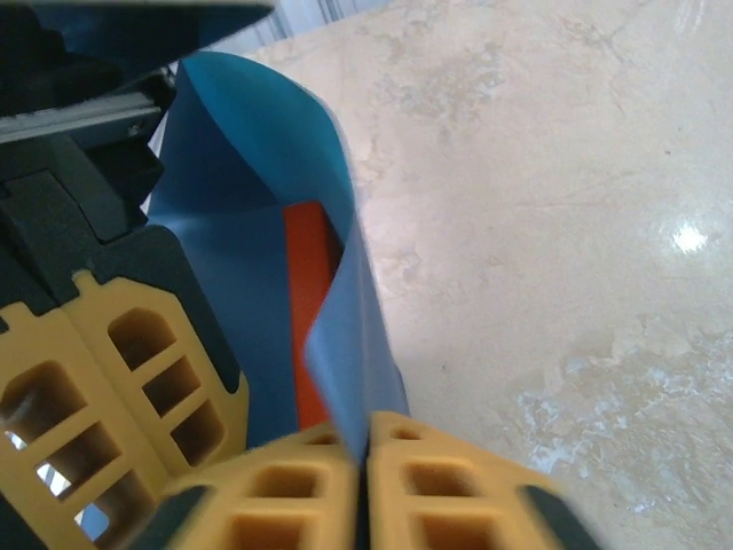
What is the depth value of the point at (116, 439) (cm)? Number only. 7.7
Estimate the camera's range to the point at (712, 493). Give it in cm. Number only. 19.9
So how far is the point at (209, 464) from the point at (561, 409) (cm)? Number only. 20.1
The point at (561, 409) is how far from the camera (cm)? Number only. 23.6
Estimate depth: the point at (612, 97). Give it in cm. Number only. 35.4
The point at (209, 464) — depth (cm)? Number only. 9.2
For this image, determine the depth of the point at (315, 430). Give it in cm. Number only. 8.3
